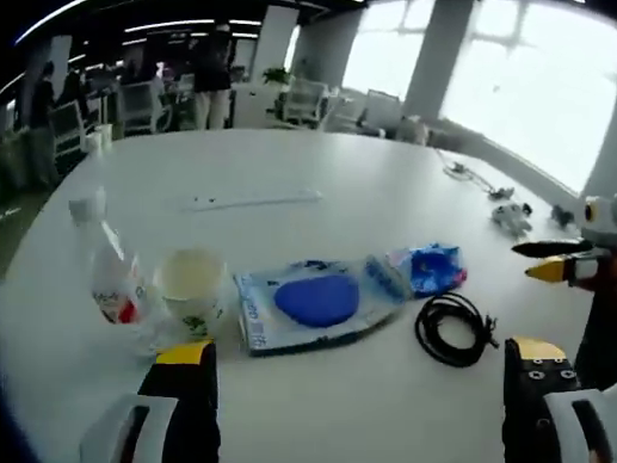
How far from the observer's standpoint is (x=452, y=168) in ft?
3.36

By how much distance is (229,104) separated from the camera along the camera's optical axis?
2612mm

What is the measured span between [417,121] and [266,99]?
74.41 inches

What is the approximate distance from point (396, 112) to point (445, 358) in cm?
243.2

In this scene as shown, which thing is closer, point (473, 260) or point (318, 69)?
point (473, 260)

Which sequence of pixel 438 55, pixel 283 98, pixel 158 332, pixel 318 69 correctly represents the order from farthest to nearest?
1. pixel 318 69
2. pixel 283 98
3. pixel 438 55
4. pixel 158 332

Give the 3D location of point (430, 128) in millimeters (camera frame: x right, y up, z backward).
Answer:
(1062, 949, -1958)

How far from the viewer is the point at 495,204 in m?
0.76

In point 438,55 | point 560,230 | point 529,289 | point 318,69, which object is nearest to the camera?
point 529,289

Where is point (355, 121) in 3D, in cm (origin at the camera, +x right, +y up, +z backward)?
(51.2, 131.2, -276.6)

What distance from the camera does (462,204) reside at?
0.68 m

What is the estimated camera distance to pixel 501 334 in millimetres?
281

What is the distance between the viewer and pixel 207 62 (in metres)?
2.00

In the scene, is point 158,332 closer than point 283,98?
Yes

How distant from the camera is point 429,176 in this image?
84.3 cm

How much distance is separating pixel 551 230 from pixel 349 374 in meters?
1.10

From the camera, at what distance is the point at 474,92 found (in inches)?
73.52

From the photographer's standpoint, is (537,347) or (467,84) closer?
(537,347)

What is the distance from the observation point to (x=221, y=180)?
55.2cm

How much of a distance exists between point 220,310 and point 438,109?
2.91 meters

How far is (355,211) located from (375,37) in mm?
4053

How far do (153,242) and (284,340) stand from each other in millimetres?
267

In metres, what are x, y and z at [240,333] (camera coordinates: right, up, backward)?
(-0.080, -0.112, -0.262)
